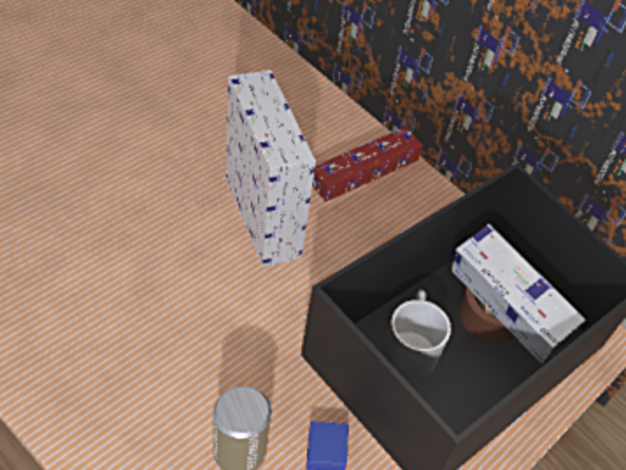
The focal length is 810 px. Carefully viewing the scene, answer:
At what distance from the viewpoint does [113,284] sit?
1.168 metres

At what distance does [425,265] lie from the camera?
1187mm

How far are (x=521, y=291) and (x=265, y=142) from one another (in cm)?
39.3

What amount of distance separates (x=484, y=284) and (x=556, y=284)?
161mm

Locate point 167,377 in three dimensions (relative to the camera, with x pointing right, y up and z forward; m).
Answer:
(-0.190, -0.189, 1.087)

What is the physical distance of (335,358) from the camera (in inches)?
40.78

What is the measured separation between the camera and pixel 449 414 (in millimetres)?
1085

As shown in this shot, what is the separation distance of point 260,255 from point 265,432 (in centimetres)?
33.1

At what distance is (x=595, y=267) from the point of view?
3.649 feet

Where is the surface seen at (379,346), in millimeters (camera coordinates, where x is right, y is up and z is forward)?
(94, -158, 1142)

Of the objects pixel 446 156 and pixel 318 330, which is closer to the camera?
pixel 318 330

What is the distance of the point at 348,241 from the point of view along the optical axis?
49.48 inches

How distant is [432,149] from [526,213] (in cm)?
68.6

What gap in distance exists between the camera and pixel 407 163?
1365 millimetres

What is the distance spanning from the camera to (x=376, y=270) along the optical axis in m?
1.075
